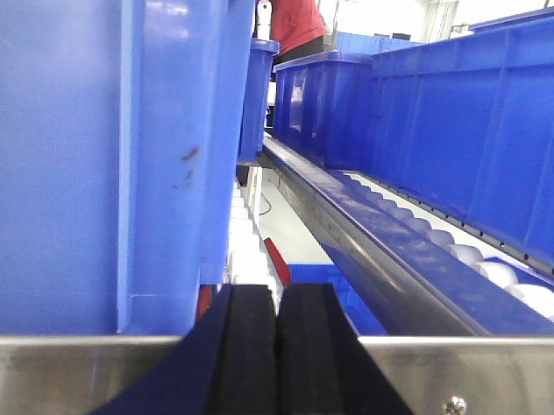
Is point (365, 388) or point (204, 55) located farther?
point (204, 55)

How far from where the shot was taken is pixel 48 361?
0.154 meters

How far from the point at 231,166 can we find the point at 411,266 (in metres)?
0.132

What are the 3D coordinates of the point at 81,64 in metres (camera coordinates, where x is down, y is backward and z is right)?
(-0.051, -0.151, -0.069)

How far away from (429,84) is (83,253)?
388 millimetres

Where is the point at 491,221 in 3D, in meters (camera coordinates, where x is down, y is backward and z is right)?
(0.011, -0.358, 0.173)

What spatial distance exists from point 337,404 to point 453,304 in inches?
7.13

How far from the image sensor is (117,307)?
0.188m

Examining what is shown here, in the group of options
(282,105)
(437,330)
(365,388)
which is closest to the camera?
(365,388)

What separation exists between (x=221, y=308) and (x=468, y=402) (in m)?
0.134

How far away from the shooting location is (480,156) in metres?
0.366

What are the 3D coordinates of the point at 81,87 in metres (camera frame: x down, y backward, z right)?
(-0.043, -0.154, -0.070)

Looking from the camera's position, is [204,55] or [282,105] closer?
[204,55]

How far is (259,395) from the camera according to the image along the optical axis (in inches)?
2.88

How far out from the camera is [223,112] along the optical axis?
7.77 inches

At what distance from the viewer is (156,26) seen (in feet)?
0.504

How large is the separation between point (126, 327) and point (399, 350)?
114 mm

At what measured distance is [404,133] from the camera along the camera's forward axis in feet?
1.664

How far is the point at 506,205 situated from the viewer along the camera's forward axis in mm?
337

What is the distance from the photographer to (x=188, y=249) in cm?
19.1

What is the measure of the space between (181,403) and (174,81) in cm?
12.6

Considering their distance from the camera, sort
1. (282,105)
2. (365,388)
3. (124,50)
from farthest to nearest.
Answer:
(282,105) → (124,50) → (365,388)
